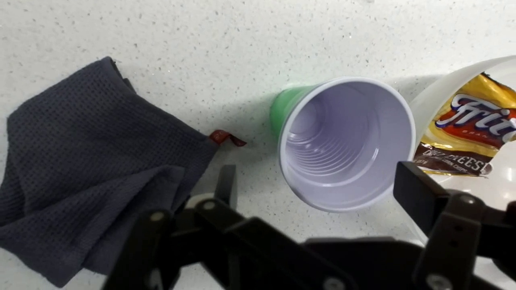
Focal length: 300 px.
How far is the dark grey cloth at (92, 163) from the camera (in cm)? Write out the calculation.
Actual size ≈ 17.3 cm
Endpoints: (17, 256), (144, 100)
Apparent size = sqrt((144 - 17)^2 + (256 - 100)^2) = 201 px
Depth = focal length * actual size / apparent size = 300 * 17.3 / 201 = 25.8 cm
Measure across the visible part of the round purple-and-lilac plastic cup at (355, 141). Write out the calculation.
Actual size ≈ 8.8 cm
Endpoints: (279, 158), (414, 129)
Apparent size = sqrt((414 - 279)^2 + (158 - 129)^2) = 138 px
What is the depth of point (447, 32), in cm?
31.1
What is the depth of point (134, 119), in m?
0.26
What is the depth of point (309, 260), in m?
0.08
